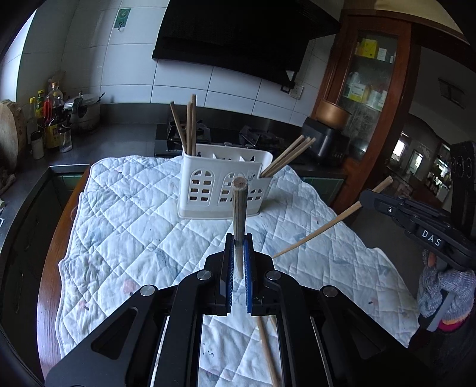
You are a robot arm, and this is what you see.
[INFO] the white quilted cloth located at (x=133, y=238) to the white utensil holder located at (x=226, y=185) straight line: 20.6 cm.
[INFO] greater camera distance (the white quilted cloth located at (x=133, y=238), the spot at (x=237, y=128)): The spot at (x=237, y=128).
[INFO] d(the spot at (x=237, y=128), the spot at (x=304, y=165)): 50.4 cm.
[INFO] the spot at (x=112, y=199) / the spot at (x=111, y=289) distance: 22.4 cm.
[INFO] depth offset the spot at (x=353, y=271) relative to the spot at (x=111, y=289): 15.0 cm.
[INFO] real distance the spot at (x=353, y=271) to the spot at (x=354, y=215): 103.6 cm.
